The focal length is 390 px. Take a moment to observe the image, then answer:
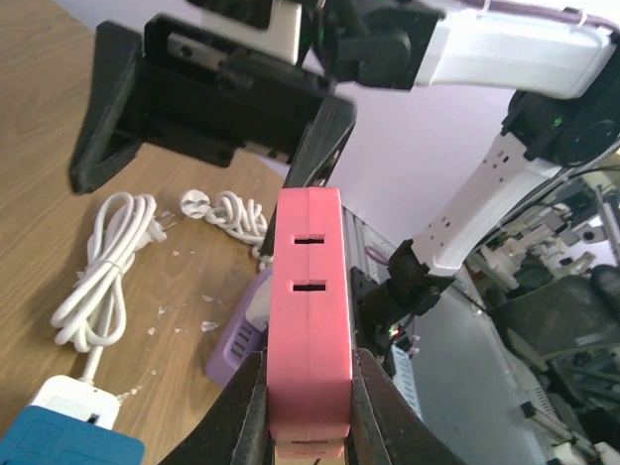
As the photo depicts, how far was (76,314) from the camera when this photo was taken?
0.275m

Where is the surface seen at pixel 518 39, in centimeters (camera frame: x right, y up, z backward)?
(16.2, 15.1, -30.2)

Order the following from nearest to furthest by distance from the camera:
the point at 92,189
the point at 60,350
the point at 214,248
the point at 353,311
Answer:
the point at 92,189 < the point at 60,350 < the point at 214,248 < the point at 353,311

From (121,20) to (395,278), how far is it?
616 mm

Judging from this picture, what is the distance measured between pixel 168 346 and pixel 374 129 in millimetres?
577

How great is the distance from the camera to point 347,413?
7.3cm

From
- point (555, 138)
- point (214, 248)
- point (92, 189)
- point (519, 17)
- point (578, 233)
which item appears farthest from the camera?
point (578, 233)

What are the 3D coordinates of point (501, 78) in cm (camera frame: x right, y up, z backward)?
(16.0, 12.8, -32.4)

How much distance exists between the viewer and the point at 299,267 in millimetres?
88

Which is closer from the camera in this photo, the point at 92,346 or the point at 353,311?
the point at 92,346

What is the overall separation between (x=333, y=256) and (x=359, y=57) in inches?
8.22

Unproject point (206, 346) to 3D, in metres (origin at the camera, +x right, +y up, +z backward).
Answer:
(-0.100, -0.110, -0.373)

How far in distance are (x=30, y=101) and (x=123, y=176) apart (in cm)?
12.4

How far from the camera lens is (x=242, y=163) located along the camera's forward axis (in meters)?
0.679

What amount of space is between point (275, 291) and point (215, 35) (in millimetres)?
159

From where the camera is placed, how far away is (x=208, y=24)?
185 mm

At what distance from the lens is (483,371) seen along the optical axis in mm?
820

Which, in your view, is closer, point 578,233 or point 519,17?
point 519,17

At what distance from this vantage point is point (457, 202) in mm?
485

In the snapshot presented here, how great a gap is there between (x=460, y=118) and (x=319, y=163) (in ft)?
2.186

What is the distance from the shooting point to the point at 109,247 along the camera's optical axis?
0.332 meters

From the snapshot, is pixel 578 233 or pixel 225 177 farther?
pixel 578 233

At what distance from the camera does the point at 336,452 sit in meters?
0.088
